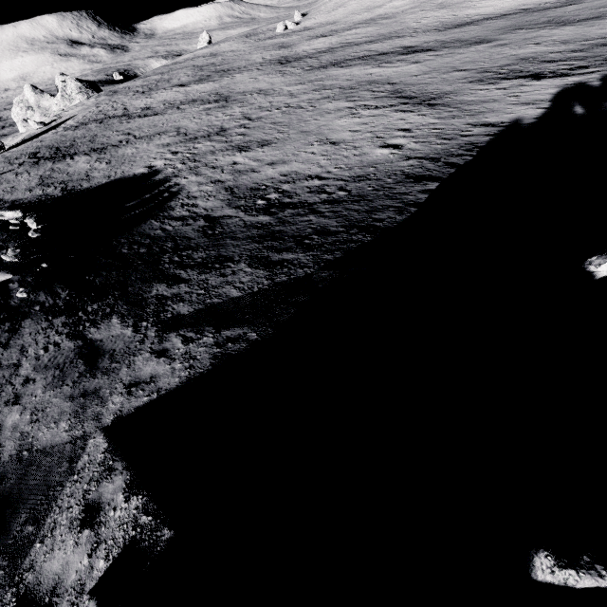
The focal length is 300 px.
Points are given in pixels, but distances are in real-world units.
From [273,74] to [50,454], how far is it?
186 feet

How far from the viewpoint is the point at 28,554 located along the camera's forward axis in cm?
479

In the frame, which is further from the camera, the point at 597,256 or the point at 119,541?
the point at 597,256

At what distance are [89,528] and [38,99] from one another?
10084cm

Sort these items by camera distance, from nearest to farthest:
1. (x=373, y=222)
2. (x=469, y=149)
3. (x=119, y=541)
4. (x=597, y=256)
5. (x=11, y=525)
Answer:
(x=119, y=541) → (x=597, y=256) → (x=11, y=525) → (x=373, y=222) → (x=469, y=149)

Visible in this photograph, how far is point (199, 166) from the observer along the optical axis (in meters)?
23.7

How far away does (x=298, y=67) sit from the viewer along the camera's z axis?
47875 mm

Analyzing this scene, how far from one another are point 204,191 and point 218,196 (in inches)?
71.6

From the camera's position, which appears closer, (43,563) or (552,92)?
(43,563)

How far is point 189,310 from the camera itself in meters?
10.2

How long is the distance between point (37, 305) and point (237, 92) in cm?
4248

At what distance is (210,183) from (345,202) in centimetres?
1090

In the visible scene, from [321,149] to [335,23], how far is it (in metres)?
85.6

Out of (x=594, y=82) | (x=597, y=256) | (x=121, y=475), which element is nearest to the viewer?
(x=597, y=256)

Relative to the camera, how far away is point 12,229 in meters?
17.0

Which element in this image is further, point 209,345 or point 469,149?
point 469,149

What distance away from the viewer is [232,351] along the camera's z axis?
24.6 feet

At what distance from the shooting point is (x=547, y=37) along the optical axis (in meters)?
32.9

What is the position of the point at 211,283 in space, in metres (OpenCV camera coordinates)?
(-3.40, -0.76, 11.27)

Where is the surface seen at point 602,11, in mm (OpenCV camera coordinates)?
(36541, -35615, 37062)

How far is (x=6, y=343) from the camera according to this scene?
34.3ft

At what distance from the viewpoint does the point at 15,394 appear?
8.66m

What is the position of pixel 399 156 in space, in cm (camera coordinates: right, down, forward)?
(573, -878, 1808)
